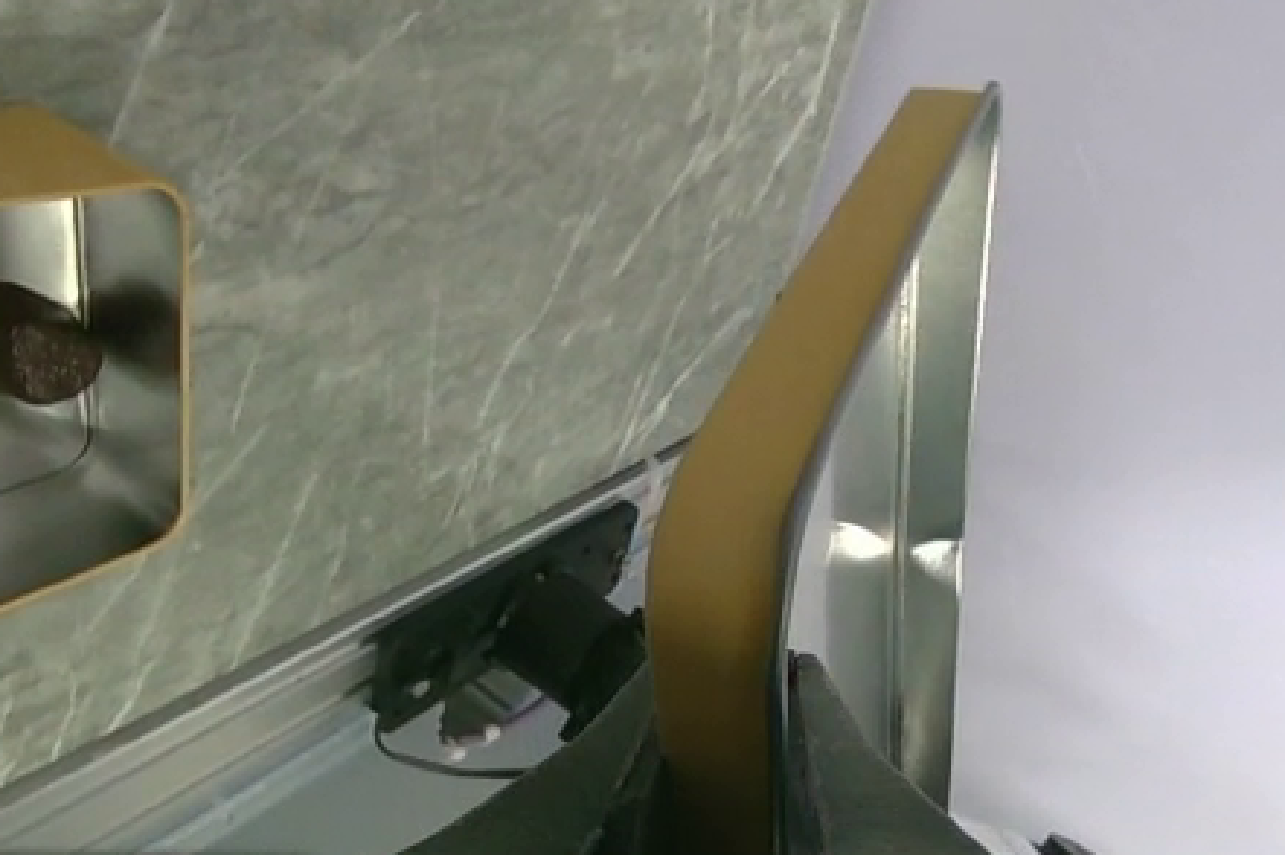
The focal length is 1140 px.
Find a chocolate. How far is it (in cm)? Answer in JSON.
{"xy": [33, 353], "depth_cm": 30.8}
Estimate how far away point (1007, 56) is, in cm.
68.5
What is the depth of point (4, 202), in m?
0.248
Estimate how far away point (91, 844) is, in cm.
45.2
